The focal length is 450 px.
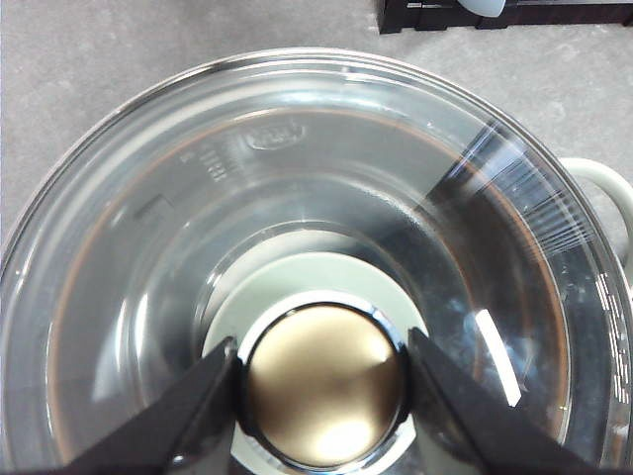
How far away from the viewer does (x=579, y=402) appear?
18.2 centimetres

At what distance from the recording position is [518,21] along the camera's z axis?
1.108 feet

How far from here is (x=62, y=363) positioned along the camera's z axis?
18.2 cm

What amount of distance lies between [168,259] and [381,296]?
13.5 centimetres

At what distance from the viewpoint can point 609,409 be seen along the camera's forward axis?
0.175m

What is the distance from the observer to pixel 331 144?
208 millimetres

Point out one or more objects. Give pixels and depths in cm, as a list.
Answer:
- lid knob (325, 384): 10.4 cm

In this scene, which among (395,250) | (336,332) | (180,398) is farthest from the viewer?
(395,250)

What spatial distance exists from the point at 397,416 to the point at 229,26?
0.311 meters

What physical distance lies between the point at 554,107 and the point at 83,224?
1.055ft

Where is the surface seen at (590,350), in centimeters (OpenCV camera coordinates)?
(10.5, 4.6, 18.2)

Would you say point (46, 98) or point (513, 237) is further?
point (46, 98)

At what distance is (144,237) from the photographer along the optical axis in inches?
8.07

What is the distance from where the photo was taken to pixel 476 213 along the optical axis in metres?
0.210

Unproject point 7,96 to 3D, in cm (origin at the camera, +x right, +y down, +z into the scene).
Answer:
(-22.7, -9.9, 31.6)

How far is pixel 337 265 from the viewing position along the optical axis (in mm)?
125

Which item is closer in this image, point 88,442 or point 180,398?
point 180,398
